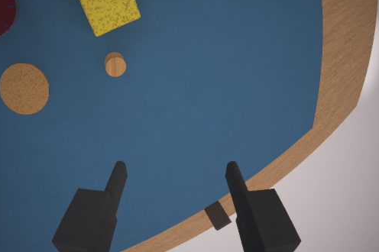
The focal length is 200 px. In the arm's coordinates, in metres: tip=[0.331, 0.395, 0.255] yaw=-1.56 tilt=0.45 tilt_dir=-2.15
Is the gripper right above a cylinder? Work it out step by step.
Cylinder: pixel (114, 64)
Going straight down, the gripper lands at: (125, 67)
Gap right in the image ≈ -0.015 m
Gap up in the image ≈ 0.006 m
Image right, in the arm's axes = (cos(yaw), sin(yaw)) = (cos(-1.56), sin(-1.56)) = (0.011, -1.000)
Image up, in the arm's axes = (-sin(yaw), cos(yaw)) = (1.000, 0.011)
Move = gap right × image right + gap up × image up = -0.015 × (0.011, -1.000) + 0.006 × (1.000, 0.011) = (0.006, 0.015) m
Goal = tip + move = (0.331, 0.395) + (0.006, 0.015) = (0.337, 0.410) m
Length of the move = √(0.006² + 0.015²) = 0.016 m
Lined up (within 0.02 m)? 0.016 < 0.02, so yes
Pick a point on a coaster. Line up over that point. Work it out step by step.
Coaster: pixel (23, 88)
Going straight down, the gripper lands at: (125, 67)
Gap right in the image ≈ -0.158 m
Gap up in the image ≈ -0.002 m
Image right, in the arm's axes = (cos(yaw), sin(yaw)) = (cos(-1.56), sin(-1.56)) = (0.011, -1.000)
Image up, in the arm's axes = (-sin(yaw), cos(yaw)) = (1.000, 0.011)
Move = gap right × image right + gap up × image up = -0.158 × (0.011, -1.000) + (-0.002) × (1.000, 0.011) = (-0.004, 0.158) m
Goal = tip + move = (0.331, 0.395) + (-0.004, 0.158) = (0.327, 0.553) m
Length of the move = √((-0.004)² + 0.158²) = 0.158 m
Already lined up (within 0.02 m)? 0.158 ≥ 0.02, so no
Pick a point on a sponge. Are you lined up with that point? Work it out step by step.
Sponge: pixel (107, 6)
Going straight down, the gripper lands at: (125, 67)
Gap right in the image ≈ -0.016 m
Gap up in the image ≈ 0.086 m
Image right, in the arm's axes = (cos(yaw), sin(yaw)) = (cos(-1.56), sin(-1.56)) = (0.011, -1.000)
Image up, in the arm's axes = (-sin(yaw), cos(yaw)) = (1.000, 0.011)
Move = gap right × image right + gap up × image up = -0.016 × (0.011, -1.000) + 0.086 × (1.000, 0.011) = (0.086, 0.017) m
Goal = tip + move = (0.331, 0.395) + (0.086, 0.017) = (0.417, 0.412) m
Length of the move = √(0.086² + 0.017²) = 0.088 m
Lined up (within 0.02 m)? 0.088 ≥ 0.02, so no
